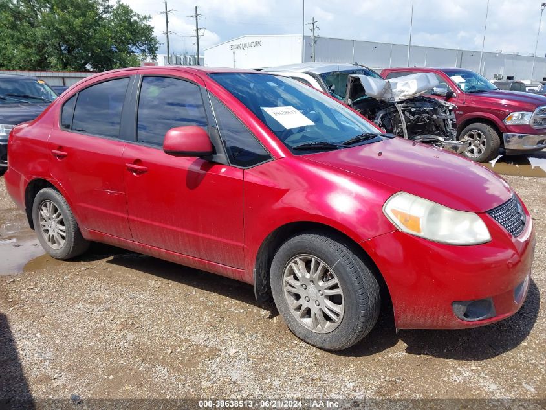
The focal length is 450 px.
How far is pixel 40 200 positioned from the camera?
416cm

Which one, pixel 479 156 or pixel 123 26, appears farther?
pixel 123 26

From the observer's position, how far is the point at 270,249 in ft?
9.46

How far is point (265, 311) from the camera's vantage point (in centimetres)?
326

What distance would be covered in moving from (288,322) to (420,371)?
0.81 meters

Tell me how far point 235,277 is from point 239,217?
46 centimetres

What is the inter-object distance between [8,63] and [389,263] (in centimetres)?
4344

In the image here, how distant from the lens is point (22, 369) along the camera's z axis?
2649 mm

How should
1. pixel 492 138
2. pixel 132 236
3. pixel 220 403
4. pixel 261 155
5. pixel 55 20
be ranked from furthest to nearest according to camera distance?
pixel 55 20
pixel 492 138
pixel 132 236
pixel 261 155
pixel 220 403

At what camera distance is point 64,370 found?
2.62m

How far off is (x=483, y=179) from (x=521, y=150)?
644 cm

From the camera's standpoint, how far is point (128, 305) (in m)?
3.40

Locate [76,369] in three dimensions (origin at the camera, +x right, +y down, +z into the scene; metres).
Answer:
(-1.14, 0.96, 2.64)

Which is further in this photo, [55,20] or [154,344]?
[55,20]

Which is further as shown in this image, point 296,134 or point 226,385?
point 296,134

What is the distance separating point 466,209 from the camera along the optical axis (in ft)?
7.88

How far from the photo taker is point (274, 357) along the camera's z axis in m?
2.72

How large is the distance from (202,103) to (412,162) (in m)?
1.48

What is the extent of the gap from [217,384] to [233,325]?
62 centimetres

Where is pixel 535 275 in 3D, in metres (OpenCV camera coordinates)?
(2.17, 0.58, 3.73)

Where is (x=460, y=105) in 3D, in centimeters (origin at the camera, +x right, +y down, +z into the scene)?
(365, -192, 879)

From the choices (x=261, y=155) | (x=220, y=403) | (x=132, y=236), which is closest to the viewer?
(x=220, y=403)

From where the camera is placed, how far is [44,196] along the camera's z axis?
13.5 feet
